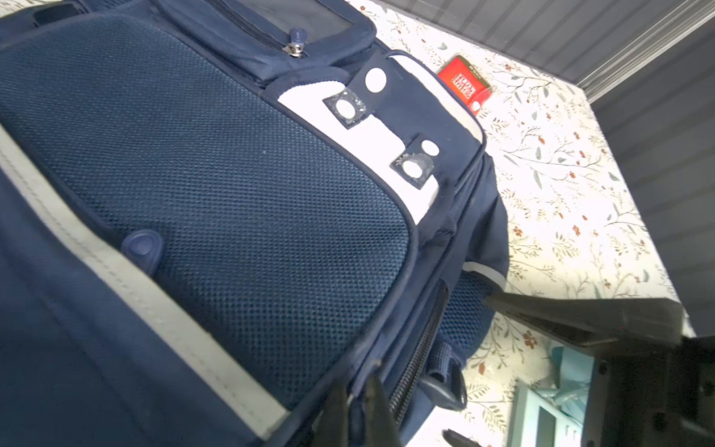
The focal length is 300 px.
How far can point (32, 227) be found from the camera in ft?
0.328

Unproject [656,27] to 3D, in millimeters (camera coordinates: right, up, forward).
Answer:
(564, 346, 573)

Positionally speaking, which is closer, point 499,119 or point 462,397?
point 462,397

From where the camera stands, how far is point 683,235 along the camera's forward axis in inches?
21.29

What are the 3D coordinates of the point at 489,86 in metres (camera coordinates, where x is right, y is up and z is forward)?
(0.211, 0.206, 0.486)

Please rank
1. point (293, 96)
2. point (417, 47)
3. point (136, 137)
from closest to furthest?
point (136, 137) → point (293, 96) → point (417, 47)

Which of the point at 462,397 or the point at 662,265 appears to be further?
the point at 662,265

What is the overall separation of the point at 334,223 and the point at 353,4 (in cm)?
41.1

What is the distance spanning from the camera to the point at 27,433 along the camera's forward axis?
0.089 m

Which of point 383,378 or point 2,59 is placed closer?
point 383,378

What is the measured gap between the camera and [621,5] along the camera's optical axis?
534mm

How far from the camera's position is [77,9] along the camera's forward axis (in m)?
0.191

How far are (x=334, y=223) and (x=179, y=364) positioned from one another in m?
0.073

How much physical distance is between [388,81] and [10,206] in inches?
8.87

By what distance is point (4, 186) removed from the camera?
0.107m

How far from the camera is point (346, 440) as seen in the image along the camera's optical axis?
0.231 feet

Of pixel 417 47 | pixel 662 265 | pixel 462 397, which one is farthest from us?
pixel 662 265

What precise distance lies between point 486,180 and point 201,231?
21.2 cm

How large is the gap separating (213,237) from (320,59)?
0.155 meters

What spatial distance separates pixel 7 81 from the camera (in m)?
0.138

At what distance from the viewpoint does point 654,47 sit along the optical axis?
0.588 metres

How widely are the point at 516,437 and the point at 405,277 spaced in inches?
9.74

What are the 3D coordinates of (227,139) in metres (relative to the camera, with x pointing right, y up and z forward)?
(-0.062, 0.037, 0.142)
